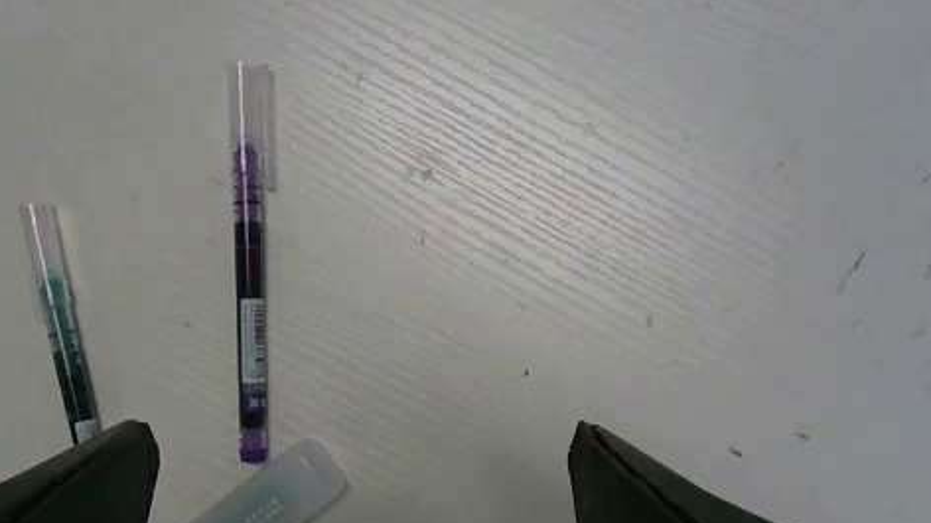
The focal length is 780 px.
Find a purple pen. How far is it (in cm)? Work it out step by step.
Pixel: (247, 77)
Opposite edges: (250, 63), (258, 462)
Apparent size = sqrt((258 - 250)^2 + (462 - 63)^2) = 399 px
Real size: about 14.2 cm
Depth = focal length * real size / apparent size = 780 * 14.2 / 399 = 27.8 cm
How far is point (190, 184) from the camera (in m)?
0.281
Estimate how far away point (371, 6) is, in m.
0.268
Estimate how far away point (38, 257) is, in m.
0.289
